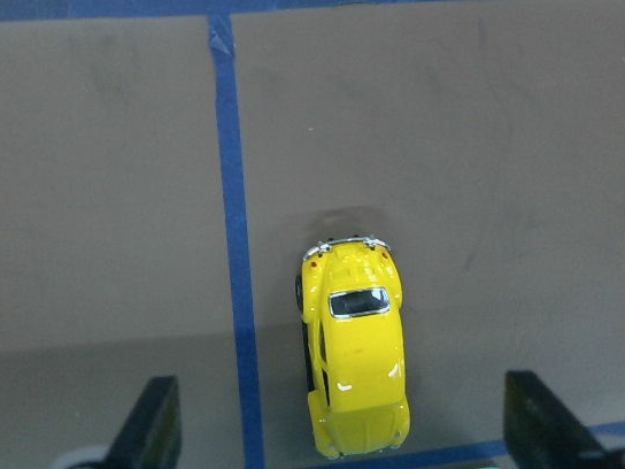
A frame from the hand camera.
Measure the gap from the fingertips to the car near (348,282). Answer: Something like 7.7 centimetres.
